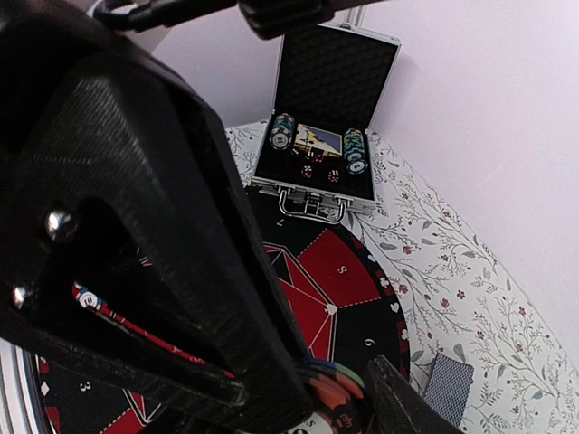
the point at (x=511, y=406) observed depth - 31.1 centimeters
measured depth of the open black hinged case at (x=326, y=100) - 57.9 centimeters
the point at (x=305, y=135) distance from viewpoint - 57.2 centimeters
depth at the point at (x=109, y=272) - 7.1 centimeters
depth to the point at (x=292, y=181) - 47.6 centimeters
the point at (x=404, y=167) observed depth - 61.4 centimeters
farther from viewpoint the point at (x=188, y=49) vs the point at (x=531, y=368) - The point at (x=188, y=49)
